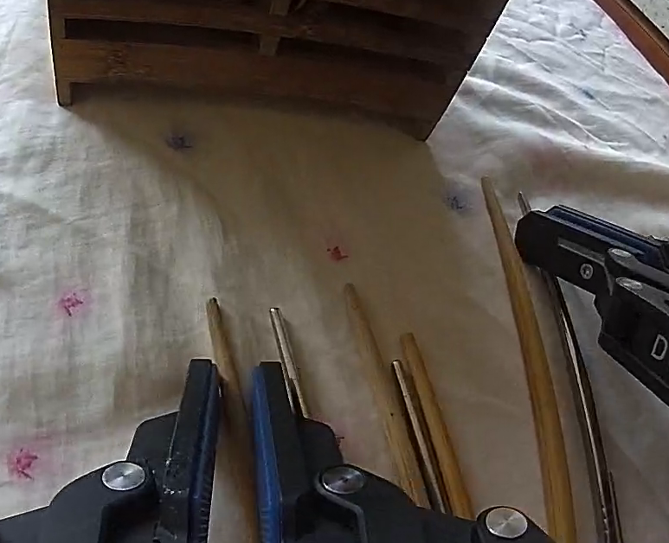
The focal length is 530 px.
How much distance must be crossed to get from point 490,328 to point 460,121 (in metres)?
0.097

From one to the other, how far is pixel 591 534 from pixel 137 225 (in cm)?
16.5

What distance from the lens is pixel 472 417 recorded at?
0.144 meters

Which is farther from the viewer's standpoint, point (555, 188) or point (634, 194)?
point (634, 194)

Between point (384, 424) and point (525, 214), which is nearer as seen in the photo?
point (384, 424)

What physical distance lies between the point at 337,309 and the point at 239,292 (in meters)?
0.027

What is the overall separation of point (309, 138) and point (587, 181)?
0.137m

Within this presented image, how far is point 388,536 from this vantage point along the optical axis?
6.8cm

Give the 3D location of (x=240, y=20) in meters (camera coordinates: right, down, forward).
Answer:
(-0.026, -0.074, 0.144)

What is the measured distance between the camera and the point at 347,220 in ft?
0.546

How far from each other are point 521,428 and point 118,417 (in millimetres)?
112

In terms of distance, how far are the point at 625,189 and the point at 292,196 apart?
0.179 m

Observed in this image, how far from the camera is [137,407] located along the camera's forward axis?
114 mm

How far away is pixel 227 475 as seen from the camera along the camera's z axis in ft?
0.374

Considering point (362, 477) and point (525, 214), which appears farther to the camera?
point (525, 214)

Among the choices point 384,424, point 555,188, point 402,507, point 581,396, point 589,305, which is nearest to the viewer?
point 402,507

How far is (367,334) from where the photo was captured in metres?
0.144

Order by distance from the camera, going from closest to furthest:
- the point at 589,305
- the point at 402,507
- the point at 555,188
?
the point at 402,507 < the point at 589,305 < the point at 555,188

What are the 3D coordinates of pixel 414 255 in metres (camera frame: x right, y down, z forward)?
(0.025, -0.005, 0.168)

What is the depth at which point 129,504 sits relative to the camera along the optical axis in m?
0.069

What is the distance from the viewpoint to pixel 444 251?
17.4 centimetres

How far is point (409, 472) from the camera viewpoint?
5.01 inches

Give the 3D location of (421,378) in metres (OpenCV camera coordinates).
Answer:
(0.024, 0.029, 0.142)
